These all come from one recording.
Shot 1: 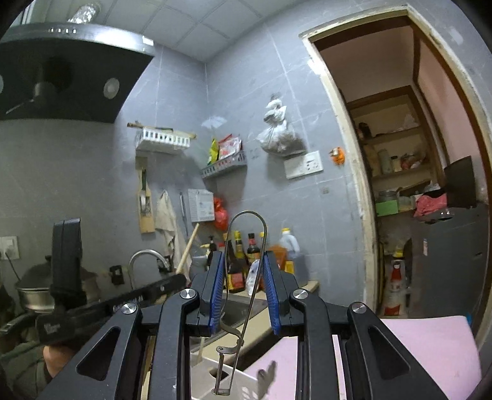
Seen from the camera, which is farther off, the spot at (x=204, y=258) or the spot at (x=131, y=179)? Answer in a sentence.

The farther one is the spot at (x=204, y=258).

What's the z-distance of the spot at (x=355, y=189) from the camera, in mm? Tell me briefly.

684mm or so.

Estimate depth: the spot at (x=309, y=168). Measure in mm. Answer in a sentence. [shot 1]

The spot at (x=309, y=168) sits about 796mm away.

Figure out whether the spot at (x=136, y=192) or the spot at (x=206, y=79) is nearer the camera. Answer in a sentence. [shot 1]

The spot at (x=136, y=192) is nearer.

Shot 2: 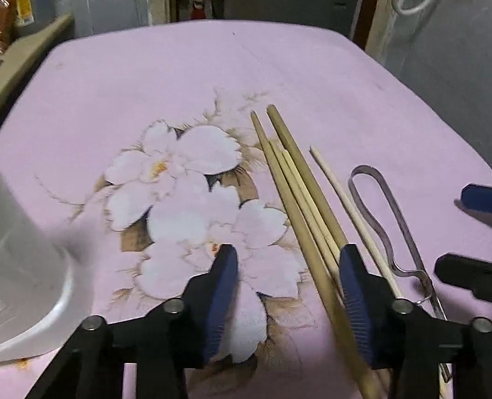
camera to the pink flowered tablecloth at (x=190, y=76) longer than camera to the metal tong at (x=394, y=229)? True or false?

true

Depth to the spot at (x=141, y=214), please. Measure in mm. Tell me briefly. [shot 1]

Roughly 771mm from the viewpoint.

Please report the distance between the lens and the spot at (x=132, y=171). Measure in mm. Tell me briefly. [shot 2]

Roughly 187mm.

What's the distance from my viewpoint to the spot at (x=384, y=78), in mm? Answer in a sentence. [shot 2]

It's about 291mm away.

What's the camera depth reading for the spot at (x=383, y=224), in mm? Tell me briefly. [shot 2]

Around 167mm.

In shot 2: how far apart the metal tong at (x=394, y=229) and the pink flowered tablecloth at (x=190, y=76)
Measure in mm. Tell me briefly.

Just about 230mm.

